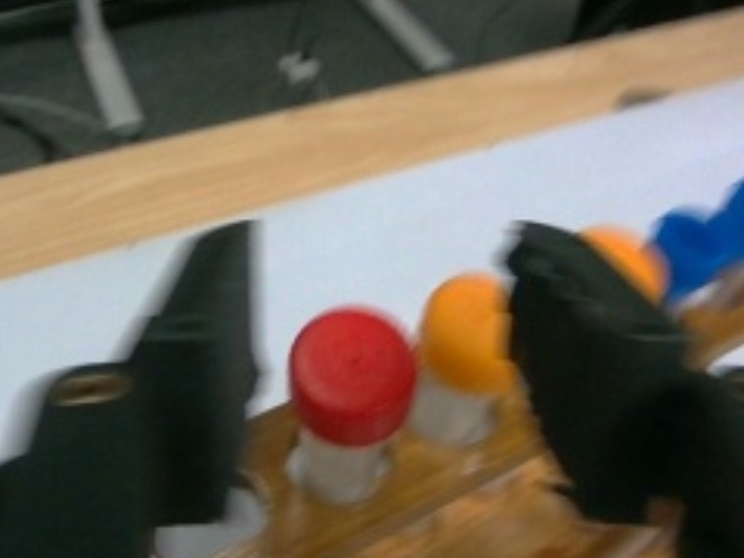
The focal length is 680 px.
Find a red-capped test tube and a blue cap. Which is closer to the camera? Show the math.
Red-capped test tube: at (351, 354), depth ≈ 10.9 cm
Blue cap: at (689, 246), depth ≈ 14.7 cm
Comparison: 10.9 < 14.7
Closer: red-capped test tube
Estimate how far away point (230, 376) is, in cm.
8.1
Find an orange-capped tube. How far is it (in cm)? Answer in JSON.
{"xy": [466, 370], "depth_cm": 12.3}
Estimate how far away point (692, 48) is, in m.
0.511
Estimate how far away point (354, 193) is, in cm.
34.1
